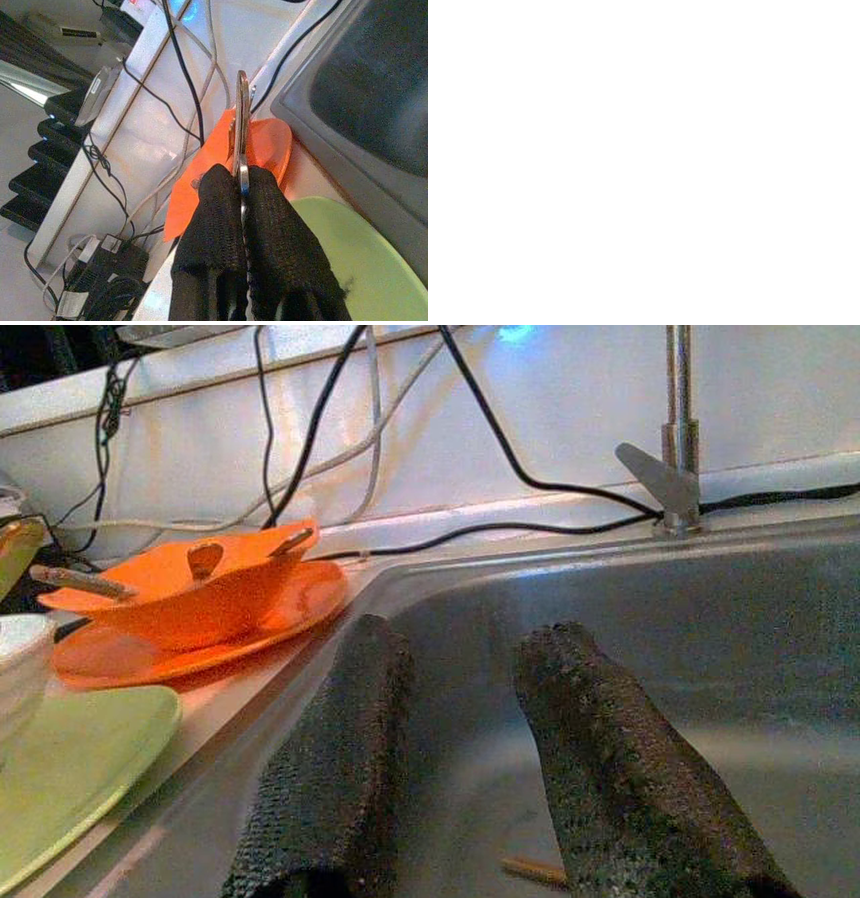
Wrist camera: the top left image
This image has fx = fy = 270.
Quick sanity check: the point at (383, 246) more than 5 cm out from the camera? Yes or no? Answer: Yes.
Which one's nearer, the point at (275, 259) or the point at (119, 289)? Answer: The point at (275, 259).
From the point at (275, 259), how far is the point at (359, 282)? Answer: 8.9 cm.
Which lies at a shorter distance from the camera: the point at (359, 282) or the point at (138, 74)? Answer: The point at (359, 282).
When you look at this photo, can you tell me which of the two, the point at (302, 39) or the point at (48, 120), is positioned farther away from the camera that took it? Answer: The point at (48, 120).
